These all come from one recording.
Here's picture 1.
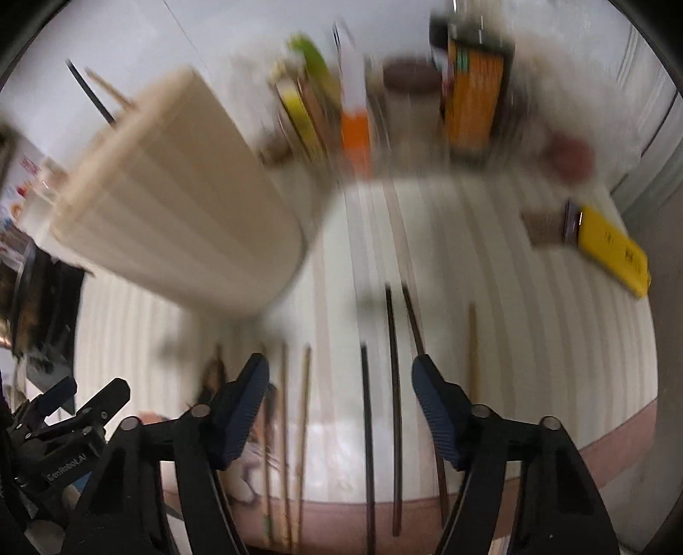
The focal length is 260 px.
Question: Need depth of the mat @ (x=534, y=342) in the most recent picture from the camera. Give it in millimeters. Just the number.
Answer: 197

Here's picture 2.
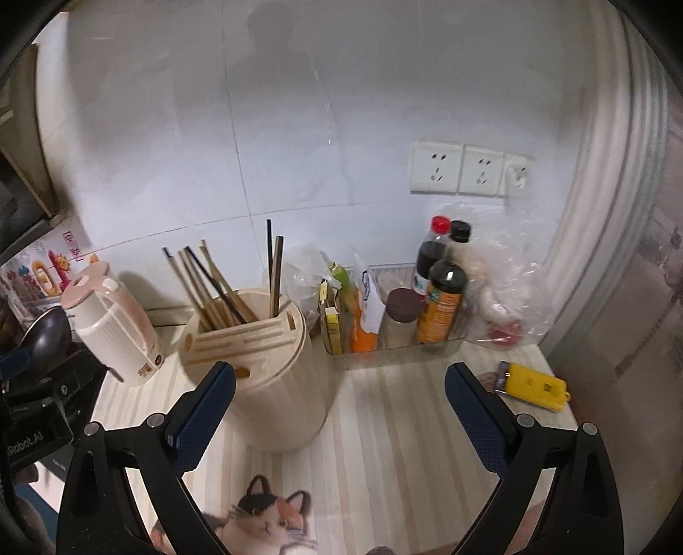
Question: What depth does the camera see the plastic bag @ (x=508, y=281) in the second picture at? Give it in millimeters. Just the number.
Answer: 377

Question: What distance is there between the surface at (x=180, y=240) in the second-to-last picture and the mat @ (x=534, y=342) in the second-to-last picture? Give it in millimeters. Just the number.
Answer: 293

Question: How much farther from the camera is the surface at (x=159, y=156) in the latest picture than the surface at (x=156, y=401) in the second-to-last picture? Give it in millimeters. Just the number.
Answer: 53

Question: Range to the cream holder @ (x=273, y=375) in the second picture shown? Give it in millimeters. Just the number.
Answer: 219

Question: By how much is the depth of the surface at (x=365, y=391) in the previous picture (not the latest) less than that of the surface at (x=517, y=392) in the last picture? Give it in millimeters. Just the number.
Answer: 140

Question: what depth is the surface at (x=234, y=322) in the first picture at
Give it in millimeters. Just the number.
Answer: 260

